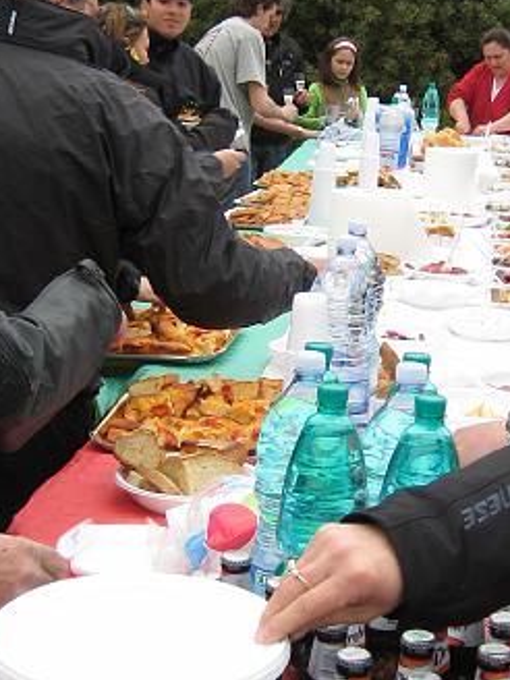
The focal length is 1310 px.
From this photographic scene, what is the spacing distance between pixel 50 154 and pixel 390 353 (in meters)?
0.82

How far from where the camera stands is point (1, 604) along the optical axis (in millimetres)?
1634

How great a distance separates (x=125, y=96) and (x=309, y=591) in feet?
5.73

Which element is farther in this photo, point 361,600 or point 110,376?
point 110,376

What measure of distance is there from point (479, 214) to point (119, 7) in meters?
2.92

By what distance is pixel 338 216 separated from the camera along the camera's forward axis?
3915 millimetres

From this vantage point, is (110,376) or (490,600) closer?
(490,600)

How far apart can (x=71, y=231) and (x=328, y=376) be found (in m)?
0.99

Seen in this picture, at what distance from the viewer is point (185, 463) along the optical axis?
2.31m

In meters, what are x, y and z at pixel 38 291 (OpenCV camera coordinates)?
(-0.46, -0.11, 2.86)

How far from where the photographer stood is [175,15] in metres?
6.83

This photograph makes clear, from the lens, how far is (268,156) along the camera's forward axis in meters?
9.24

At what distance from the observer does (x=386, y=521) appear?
132 centimetres

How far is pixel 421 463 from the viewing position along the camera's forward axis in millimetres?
1727

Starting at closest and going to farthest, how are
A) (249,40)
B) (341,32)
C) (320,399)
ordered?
1. (320,399)
2. (249,40)
3. (341,32)

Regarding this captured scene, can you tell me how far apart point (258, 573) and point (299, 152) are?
6.11m

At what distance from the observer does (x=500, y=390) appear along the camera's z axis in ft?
8.65

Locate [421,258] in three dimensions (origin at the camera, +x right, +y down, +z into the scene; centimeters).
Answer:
(52, -26, 407)

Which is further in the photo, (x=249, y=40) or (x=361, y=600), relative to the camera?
(x=249, y=40)

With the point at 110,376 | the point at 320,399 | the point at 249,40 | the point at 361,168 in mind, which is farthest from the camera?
the point at 249,40

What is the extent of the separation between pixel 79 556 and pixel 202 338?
1492mm

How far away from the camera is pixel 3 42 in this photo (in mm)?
2804

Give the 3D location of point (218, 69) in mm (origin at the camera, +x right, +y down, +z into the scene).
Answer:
(-230, -1728, 8383)
